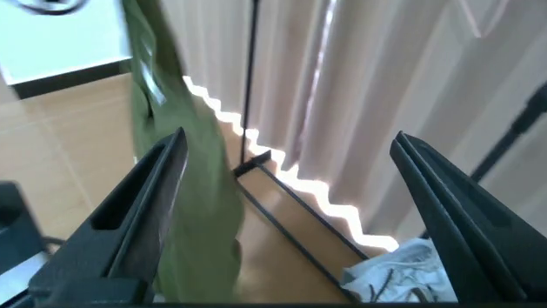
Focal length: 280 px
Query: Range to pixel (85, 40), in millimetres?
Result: 1657 mm
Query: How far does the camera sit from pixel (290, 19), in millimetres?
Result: 887 mm
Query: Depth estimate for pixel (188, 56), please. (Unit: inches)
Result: 56.7 in
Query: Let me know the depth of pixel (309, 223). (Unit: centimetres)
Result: 111.5 cm
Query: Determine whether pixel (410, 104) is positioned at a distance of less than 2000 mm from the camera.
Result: Yes
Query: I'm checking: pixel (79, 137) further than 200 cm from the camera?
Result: No
